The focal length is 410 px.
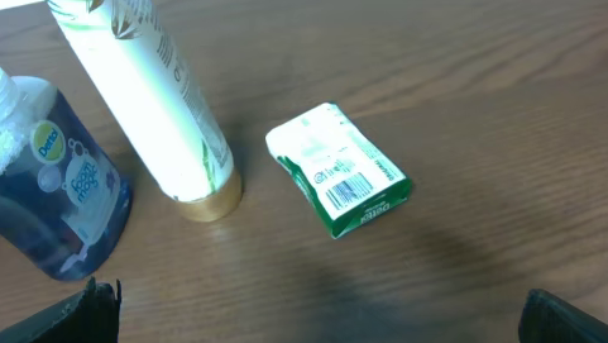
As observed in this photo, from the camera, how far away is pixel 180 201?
10.01 inches

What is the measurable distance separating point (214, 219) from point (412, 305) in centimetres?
13.4

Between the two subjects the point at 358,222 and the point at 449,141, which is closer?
the point at 358,222

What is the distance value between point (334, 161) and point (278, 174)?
0.179 ft

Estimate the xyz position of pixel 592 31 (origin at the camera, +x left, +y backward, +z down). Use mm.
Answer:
(-245, -337, -119)

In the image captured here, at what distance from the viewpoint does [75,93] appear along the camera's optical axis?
398 millimetres

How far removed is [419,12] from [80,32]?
0.324 m

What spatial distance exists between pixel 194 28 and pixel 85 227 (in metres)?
0.272

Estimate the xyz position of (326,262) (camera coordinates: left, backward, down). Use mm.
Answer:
(-13, -238, 53)

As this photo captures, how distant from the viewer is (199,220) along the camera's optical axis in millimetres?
270

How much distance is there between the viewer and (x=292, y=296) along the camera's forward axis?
0.227 metres

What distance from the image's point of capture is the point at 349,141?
256mm

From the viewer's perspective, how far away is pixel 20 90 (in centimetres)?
21.0

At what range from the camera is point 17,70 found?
443 mm

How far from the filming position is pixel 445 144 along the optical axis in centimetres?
28.1

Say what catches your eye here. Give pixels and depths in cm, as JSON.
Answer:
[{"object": "carton", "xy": [336, 171], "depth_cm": 24.3}]

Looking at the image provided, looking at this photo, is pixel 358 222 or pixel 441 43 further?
pixel 441 43

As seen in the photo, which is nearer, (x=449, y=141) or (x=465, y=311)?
(x=465, y=311)
